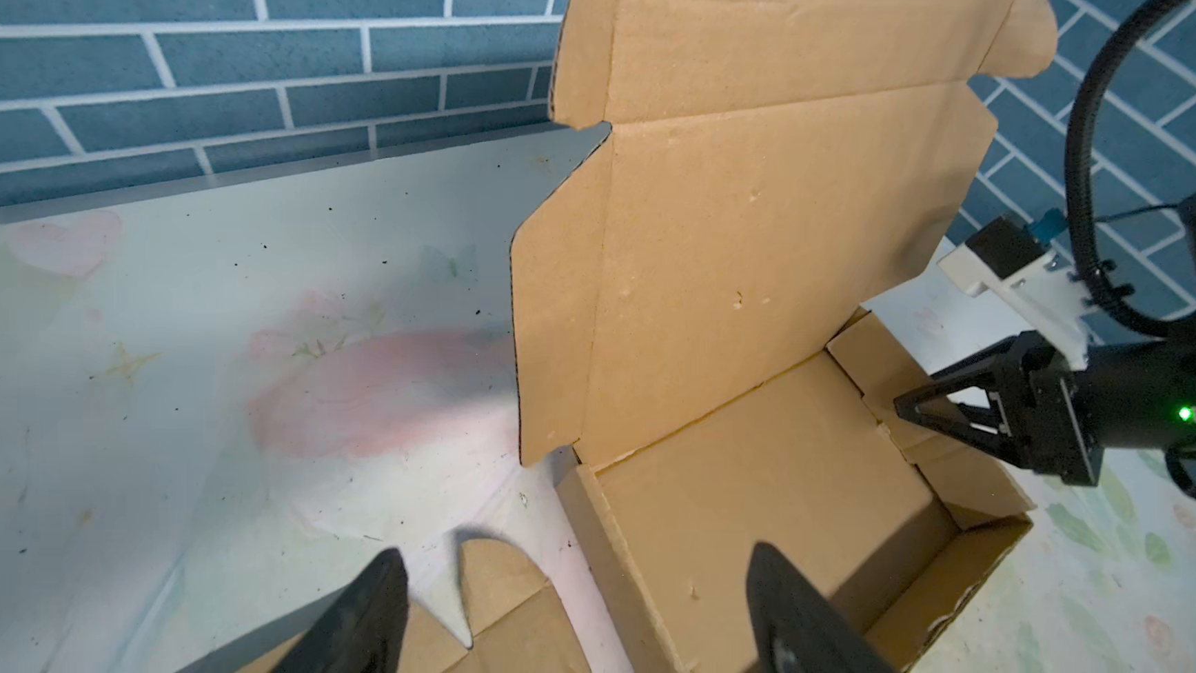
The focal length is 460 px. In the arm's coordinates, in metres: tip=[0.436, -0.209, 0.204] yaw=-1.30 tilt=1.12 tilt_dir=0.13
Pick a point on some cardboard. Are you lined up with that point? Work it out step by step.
Cardboard: at (524, 636)
Where the gripper would land if it went straight down: (464, 626)
Offset right in the picture ≈ 0.031 m
Offset up in the picture ≈ -0.003 m
Picture right, in the arm's axes = (cos(yaw), sin(yaw)) = (cos(-1.30), sin(-1.30)) = (0.267, -0.964)
Picture up, in the arm's axes = (-sin(yaw), cos(yaw)) = (0.964, 0.267)
Move = offset right × picture right + offset up × picture up = 0.031 × (0.267, -0.964) + (-0.003) × (0.964, 0.267) = (0.005, -0.031) m
New position = tip + move = (0.436, -0.209) + (0.005, -0.031) = (0.441, -0.240) m
Distance to move = √(0.005² + (-0.031)²) = 0.031 m
Lined up (within 0.02 m)? 0.031 ≥ 0.02, so no
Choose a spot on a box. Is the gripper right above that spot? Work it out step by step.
Box: at (767, 192)
Where the gripper would land if it went straight down: (464, 626)
Offset right in the picture ≈ 0.093 m
Offset up in the picture ≈ 0.139 m
Picture right, in the arm's axes = (cos(yaw), sin(yaw)) = (cos(-1.30), sin(-1.30)) = (0.267, -0.964)
Picture up, in the arm's axes = (-sin(yaw), cos(yaw)) = (0.964, 0.267)
Move = offset right × picture right + offset up × picture up = 0.093 × (0.267, -0.964) + 0.139 × (0.964, 0.267) = (0.159, -0.053) m
New position = tip + move = (0.436, -0.209) + (0.159, -0.053) = (0.595, -0.262) m
Distance to move = √(0.159² + (-0.053)²) = 0.168 m
Lined up (within 0.02 m)? 0.168 ≥ 0.02, so no
